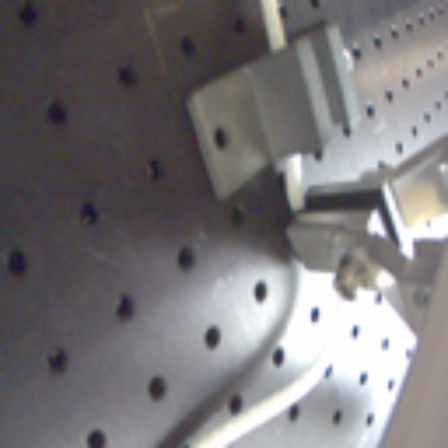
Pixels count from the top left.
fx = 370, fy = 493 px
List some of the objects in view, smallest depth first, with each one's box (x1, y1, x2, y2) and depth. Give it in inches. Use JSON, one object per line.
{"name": "gray metal bracket", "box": [189, 24, 357, 200], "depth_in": 4.8}
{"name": "white cable", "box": [259, 0, 287, 52], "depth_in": 5.4}
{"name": "white cable", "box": [189, 308, 340, 448], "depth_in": 5.5}
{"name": "white cable", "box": [284, 154, 304, 214], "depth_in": 5.7}

